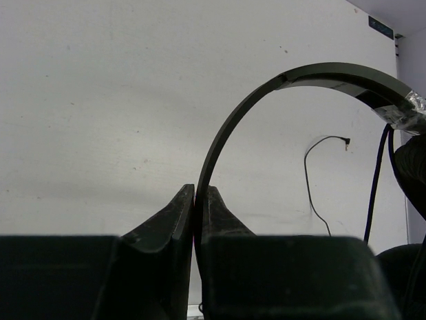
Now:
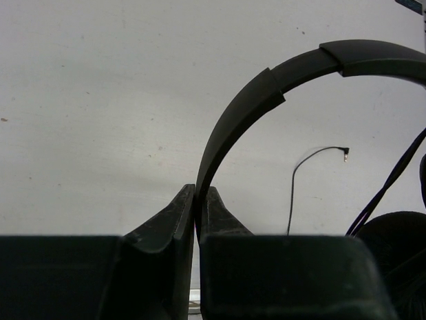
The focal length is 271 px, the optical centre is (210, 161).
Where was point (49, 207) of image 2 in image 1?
[27, 222]
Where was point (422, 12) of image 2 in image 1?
[393, 37]
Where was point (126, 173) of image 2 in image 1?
[109, 186]
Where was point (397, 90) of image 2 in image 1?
hidden
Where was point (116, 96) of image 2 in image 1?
[101, 107]
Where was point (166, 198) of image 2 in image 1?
[151, 212]
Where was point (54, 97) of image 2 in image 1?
[37, 107]
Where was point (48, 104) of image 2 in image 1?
[30, 114]
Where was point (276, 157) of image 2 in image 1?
[260, 171]
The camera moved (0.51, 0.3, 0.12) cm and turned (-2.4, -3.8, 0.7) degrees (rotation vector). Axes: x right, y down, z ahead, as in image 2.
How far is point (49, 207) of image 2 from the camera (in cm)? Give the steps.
In image 1: (27, 222)
Lens distortion: small
Corrected for the turn = (27, 222) rotated by (2.4, 3.8, -0.7) degrees = (54, 210)
Shift in x = 54 - 49 = 5 px, too small to triangulate
Depth ≈ 34.6 cm
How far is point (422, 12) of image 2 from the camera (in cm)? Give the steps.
In image 1: (393, 37)
Lens distortion: small
Corrected for the turn = (393, 37) rotated by (2.4, 3.8, -0.7) degrees = (423, 14)
Shift in y = 14 - 12 = 2 px, too small to triangulate
Depth ≈ 70.6 cm
